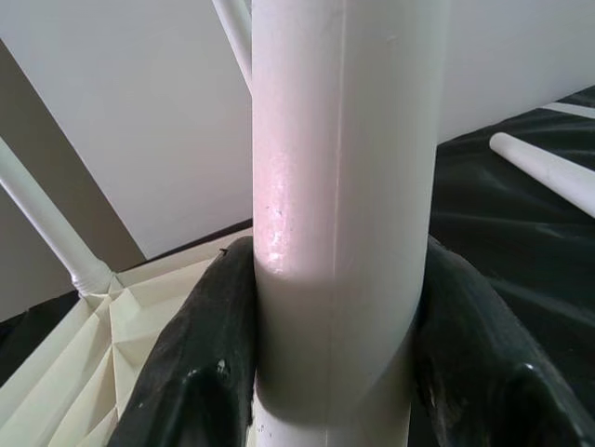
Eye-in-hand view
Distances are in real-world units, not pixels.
From point <284, 186> to point <542, 191> it is 443 millimeters.
From point <272, 76> to point <219, 306> it is 40 millimeters.
From point <224, 311> to point <304, 375> it is 20 millimeters.
Checking point <272, 76> against point <542, 191>, the one with less depth is point <272, 76>.
The camera sees point <304, 375> at a depth of 69 millimeters.
The camera depth at point <284, 186> is 65 millimeters.
Point <219, 306> sits 63 millimeters from the camera.
The camera depth at point <363, 323> is 65 millimeters.
